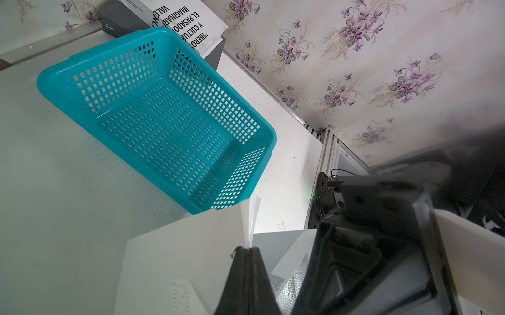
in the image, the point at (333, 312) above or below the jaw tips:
below
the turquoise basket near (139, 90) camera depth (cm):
41.0
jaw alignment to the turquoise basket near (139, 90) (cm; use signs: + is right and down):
[-25.3, -2.9]
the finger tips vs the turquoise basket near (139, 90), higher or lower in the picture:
lower
